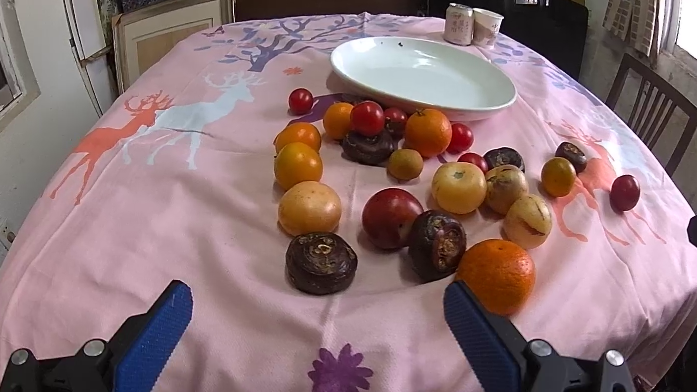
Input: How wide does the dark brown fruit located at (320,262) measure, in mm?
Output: 42
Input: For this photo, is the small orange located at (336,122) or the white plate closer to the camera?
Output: small orange
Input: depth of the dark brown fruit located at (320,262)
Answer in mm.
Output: 172
